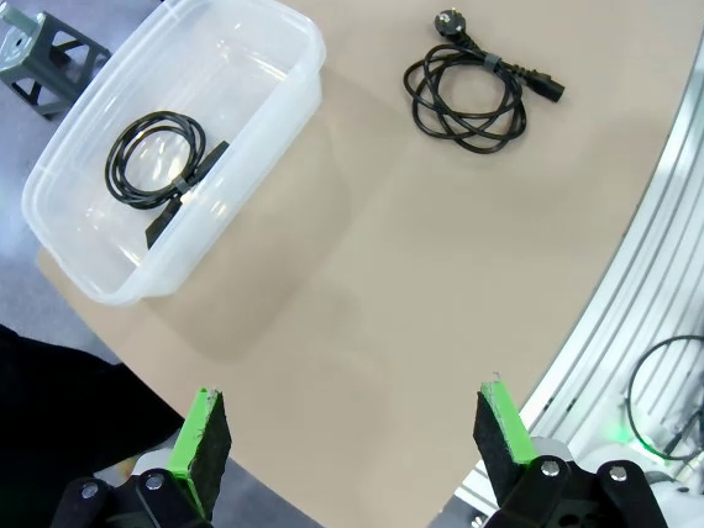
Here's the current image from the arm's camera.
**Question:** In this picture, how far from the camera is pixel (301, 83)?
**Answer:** 15.2 in

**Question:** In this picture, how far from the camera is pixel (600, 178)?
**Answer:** 17.1 in

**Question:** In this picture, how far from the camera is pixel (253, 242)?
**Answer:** 18.6 in

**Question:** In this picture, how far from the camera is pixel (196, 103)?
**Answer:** 19.7 in

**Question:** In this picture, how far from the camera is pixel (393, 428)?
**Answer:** 16.7 in

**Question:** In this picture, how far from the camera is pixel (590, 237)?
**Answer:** 16.8 in

